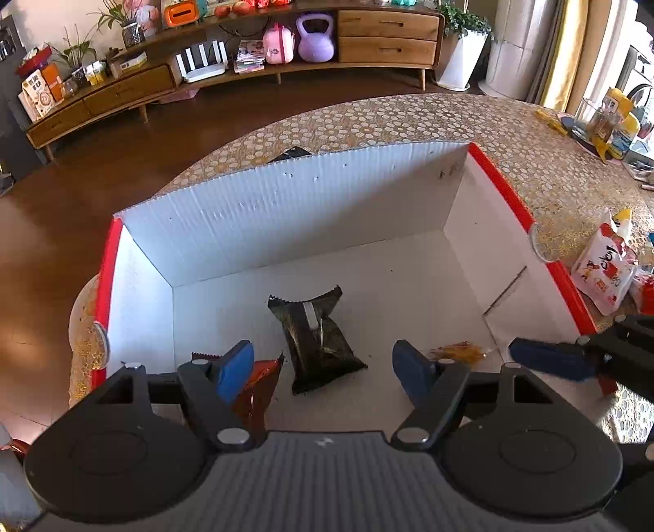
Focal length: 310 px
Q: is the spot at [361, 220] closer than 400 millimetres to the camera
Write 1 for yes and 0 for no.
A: 1
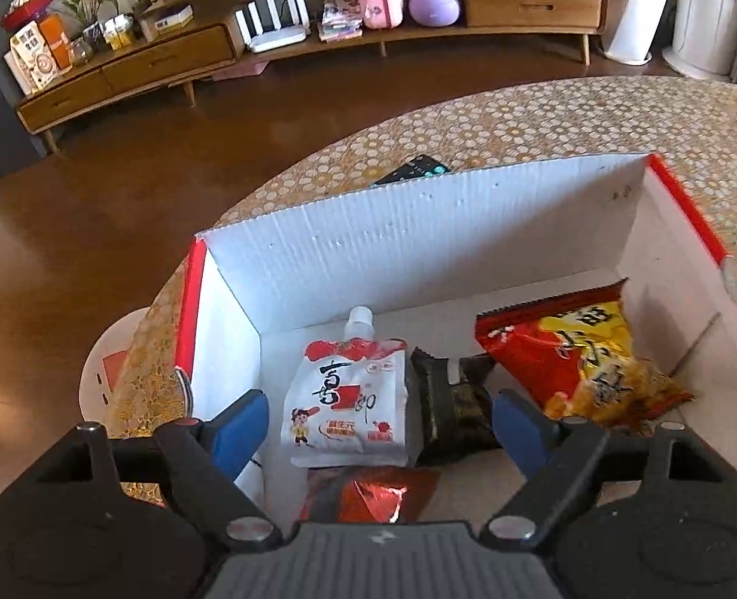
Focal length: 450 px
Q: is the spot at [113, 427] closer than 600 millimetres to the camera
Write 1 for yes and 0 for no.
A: 1
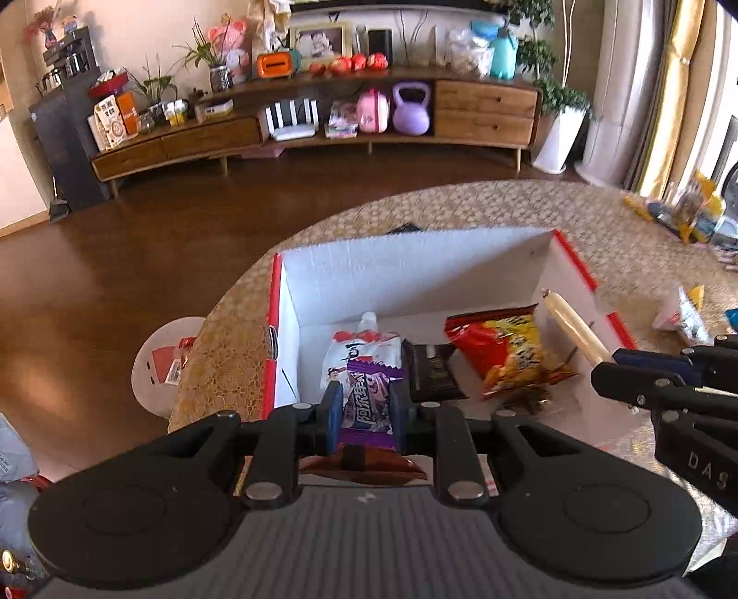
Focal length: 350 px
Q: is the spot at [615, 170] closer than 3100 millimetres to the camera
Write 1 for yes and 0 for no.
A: 1
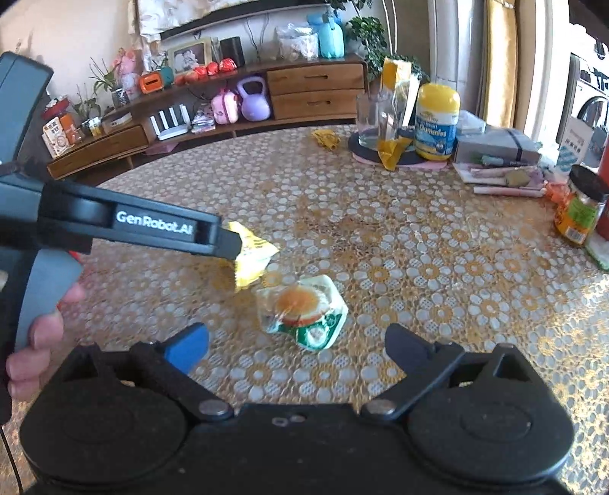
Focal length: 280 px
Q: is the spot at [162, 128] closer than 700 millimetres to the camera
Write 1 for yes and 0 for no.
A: 0
